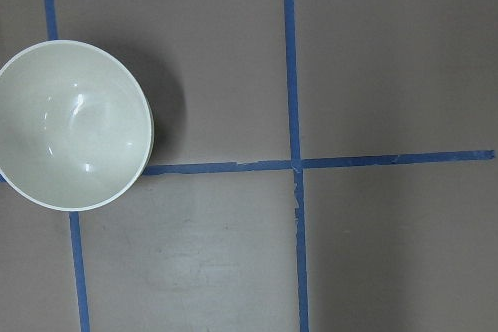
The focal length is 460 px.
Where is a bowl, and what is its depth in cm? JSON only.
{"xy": [69, 118], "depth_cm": 47.4}
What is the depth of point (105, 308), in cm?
50.5
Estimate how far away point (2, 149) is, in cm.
42.7
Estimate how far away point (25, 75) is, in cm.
42.4
